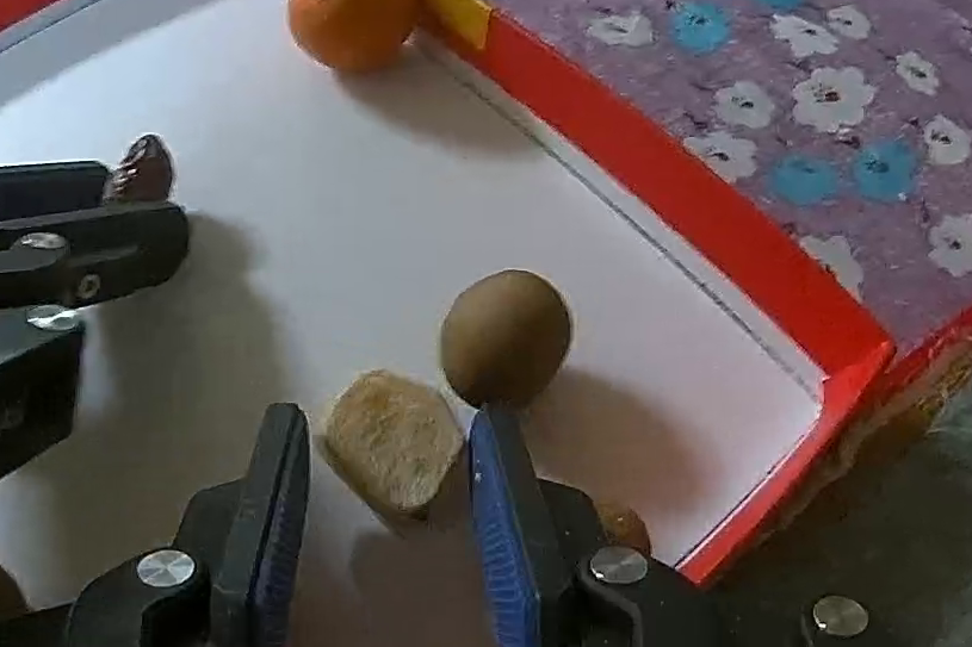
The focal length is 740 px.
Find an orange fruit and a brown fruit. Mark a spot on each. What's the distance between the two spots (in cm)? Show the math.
Orange fruit: at (353, 0), depth ≈ 18.5 cm
Brown fruit: at (505, 329), depth ≈ 12.5 cm
Offset in the image plane ≈ 8.3 cm
Depth offset = 18.5 - 12.5 = 6.0 cm
Straight-line distance = √(offset in the image plane² + depth offset²) = √(8.3² + 6.0²) = 10.2 cm
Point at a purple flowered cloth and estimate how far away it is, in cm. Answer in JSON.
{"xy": [877, 38], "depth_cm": 19.7}
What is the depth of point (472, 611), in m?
0.12
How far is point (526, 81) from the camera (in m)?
0.18
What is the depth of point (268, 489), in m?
0.10
